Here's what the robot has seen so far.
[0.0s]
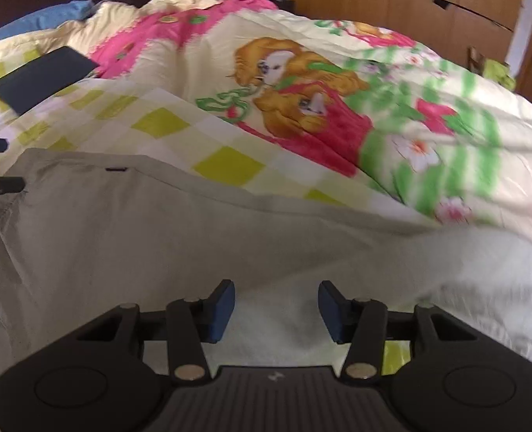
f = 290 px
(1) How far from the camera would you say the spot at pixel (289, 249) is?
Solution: 24.0 centimeters
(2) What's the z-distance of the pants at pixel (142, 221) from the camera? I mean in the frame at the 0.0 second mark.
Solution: 23.0 centimeters
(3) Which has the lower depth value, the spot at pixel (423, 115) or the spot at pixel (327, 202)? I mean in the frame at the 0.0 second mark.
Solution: the spot at pixel (327, 202)
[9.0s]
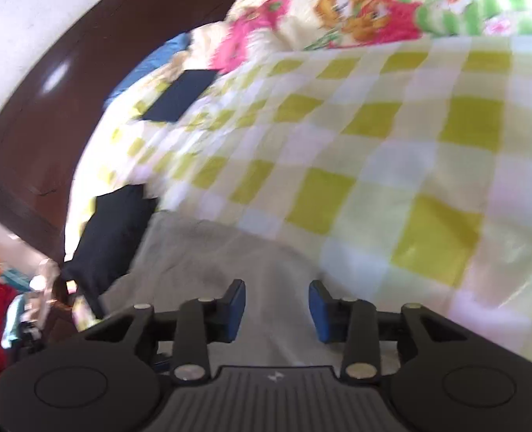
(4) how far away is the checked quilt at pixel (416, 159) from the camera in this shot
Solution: 22.2 centimeters
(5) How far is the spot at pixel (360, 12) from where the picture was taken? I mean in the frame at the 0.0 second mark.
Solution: 151.5 centimeters
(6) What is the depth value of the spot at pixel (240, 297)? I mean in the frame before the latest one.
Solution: 20.5 centimeters
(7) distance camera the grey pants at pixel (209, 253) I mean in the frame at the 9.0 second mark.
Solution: 31.2 centimeters
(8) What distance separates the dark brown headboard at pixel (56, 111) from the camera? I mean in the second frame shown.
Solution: 85.6 centimeters
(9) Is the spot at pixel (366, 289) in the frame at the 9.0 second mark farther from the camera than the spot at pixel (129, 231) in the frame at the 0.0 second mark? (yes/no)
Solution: no
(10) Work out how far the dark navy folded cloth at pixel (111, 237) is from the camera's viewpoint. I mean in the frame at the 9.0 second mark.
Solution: 49.2 centimeters
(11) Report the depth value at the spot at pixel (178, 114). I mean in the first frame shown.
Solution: 35.4 centimeters
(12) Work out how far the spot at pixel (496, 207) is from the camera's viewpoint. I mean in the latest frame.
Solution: 15.7 centimeters
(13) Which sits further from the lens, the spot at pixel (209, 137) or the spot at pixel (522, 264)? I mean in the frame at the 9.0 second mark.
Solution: the spot at pixel (209, 137)
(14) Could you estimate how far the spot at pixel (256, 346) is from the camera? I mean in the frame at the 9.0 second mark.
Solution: 22.8 centimeters
